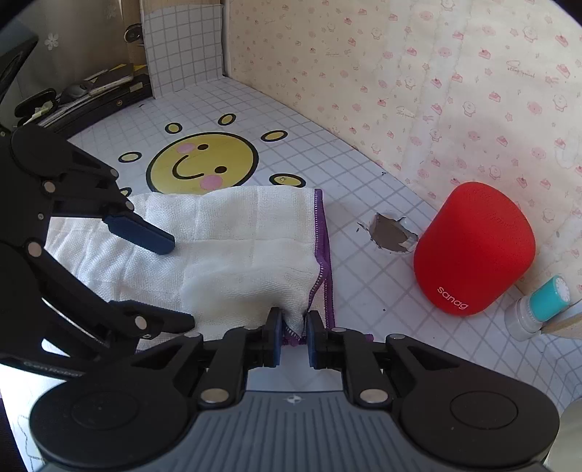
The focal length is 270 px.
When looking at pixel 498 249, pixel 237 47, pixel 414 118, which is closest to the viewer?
pixel 498 249

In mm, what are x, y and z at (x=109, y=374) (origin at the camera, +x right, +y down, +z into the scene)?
(-47, 32, 53)

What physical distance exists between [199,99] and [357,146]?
0.250 metres

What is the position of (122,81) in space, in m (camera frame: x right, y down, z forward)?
(-0.259, -0.260, 0.287)

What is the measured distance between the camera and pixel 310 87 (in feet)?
0.962

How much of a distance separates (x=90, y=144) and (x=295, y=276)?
35.3 cm

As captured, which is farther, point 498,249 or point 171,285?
point 171,285

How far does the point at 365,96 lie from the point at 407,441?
288 mm

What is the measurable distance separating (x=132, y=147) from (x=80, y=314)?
0.879ft

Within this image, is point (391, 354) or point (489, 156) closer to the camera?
point (391, 354)

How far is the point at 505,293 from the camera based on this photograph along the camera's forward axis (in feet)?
0.635

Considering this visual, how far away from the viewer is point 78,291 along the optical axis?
8.6 cm

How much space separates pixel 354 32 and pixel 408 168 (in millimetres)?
151

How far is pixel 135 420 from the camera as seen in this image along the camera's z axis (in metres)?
0.040

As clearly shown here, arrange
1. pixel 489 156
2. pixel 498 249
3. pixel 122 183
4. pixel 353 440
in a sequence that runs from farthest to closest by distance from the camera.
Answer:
pixel 122 183, pixel 489 156, pixel 498 249, pixel 353 440

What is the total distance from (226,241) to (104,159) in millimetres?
219

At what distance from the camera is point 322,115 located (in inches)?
12.03

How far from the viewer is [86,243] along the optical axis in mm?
187

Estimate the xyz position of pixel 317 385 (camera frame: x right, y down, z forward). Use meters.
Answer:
(0.014, 0.080, 0.150)

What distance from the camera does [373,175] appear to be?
0.875 feet

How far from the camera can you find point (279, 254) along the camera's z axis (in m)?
0.191

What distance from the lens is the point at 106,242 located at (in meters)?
0.187

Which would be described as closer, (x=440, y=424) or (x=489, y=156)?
(x=440, y=424)
